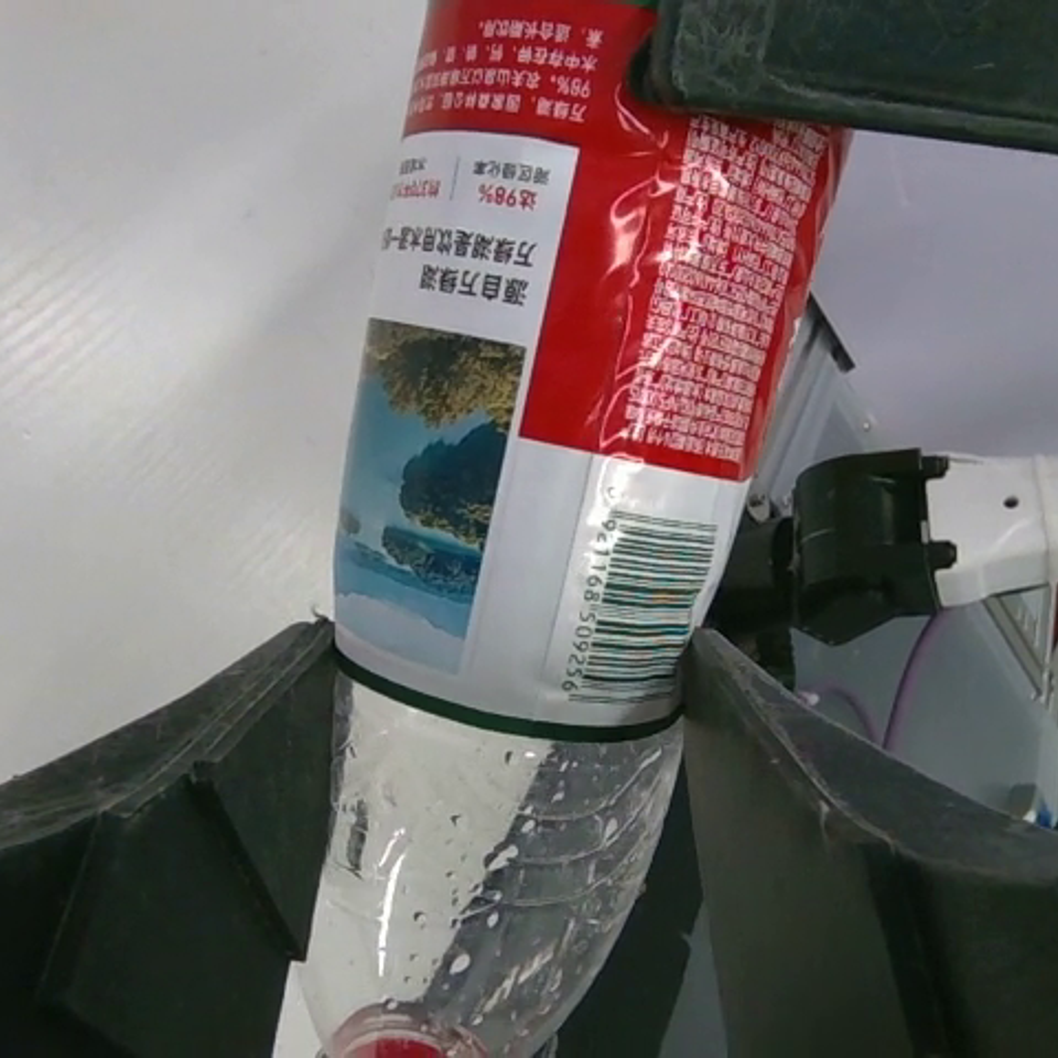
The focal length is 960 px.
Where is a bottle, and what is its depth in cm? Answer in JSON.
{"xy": [602, 221], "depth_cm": 11.5}
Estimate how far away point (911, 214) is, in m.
0.69
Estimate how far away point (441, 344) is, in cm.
12.2
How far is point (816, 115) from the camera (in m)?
0.11
